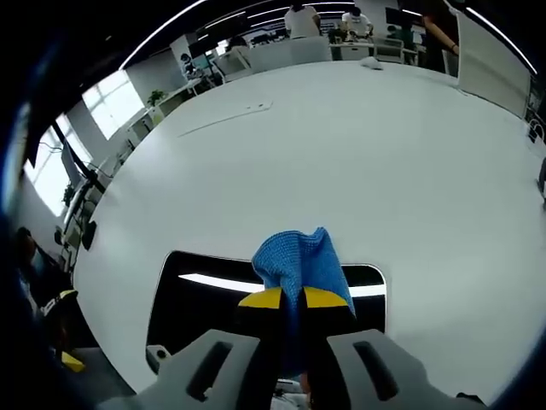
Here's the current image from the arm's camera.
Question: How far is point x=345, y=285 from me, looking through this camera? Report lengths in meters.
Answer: About 0.111 m

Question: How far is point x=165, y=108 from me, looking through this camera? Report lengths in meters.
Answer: About 2.772 m

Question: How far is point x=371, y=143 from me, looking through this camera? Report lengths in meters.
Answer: About 0.212 m

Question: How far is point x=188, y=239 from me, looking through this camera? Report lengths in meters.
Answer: About 0.191 m

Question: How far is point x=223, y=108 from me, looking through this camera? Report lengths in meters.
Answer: About 0.456 m

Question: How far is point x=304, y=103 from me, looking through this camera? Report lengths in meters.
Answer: About 0.329 m

